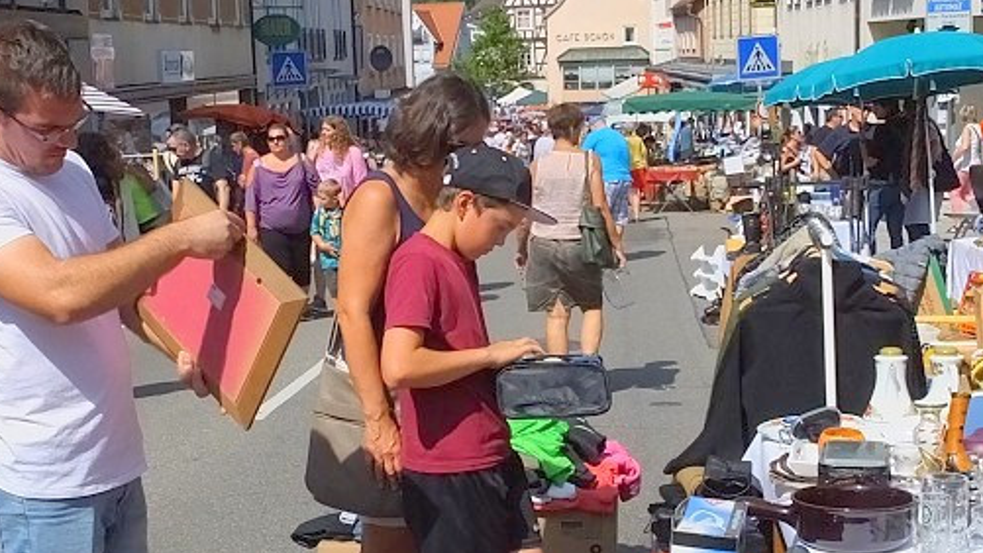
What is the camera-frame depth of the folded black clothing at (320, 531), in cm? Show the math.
Edges: (289, 536), (359, 524)
True span across the view ≈ 24.3 cm
Apparent span = √((359 − 289)² + (536 − 524)²) = 71 px
Focal length ≈ 1570 px
Depth = focal length × true span / apparent span = 1570 × 24.3 / 71 = 537.3 cm
